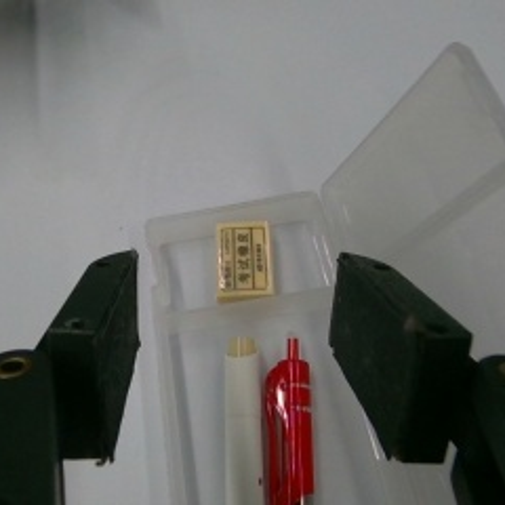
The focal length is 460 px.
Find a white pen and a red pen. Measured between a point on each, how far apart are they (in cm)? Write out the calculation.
White pen: at (240, 419), depth ≈ 15.7 cm
Red pen: at (289, 419), depth ≈ 15.4 cm
Gap in the image plane ≈ 1.6 cm
Depth gap = 15.7 - 15.4 = 0.3 cm
Distance = √(gap in the image plane² + depth gap²) = √(1.6² + 0.3²) = 1.6 cm
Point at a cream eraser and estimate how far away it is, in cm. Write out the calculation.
Position in the image: (243, 259)
Edges: (217, 262), (270, 259)
Size in the image = √((270 - 217)² + (262 - 259)²) = 53 px
True size ≈ 2.1 cm
Distance = focal length × true size / size in the image = 460 × 2.1 / 53 = 18.2 cm
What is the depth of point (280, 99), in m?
0.234
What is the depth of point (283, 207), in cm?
20.0
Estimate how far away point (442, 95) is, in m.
0.126
